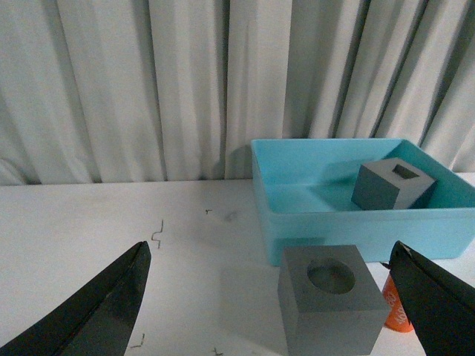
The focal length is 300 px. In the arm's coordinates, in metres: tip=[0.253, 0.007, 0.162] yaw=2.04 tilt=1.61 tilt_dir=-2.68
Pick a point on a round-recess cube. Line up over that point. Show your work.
Round-recess cube: pixel (330, 308)
Spot straight below the gripper: below the image
Offset right in the image: about 0.087 m
Offset up in the image: about 0.113 m
Image right, in the arm's axes = (cos(yaw), sin(yaw)) = (cos(2.04), sin(2.04)) = (-0.452, 0.892)
Image up, in the arm's axes = (-sin(yaw), cos(yaw)) = (-0.892, -0.452)
Move = offset right * image right + offset up * image up = 0.087 * (-0.452, 0.892) + 0.113 * (-0.892, -0.452) = (-0.140, 0.027) m
Goal = tip + move = (0.253, 0.007) + (-0.140, 0.027) = (0.113, 0.034) m
Distance to move = sqrt((-0.140)^2 + 0.027^2) = 0.143 m
Lined up before the move (within 0.02 m)? 0.143 >= 0.02, so no
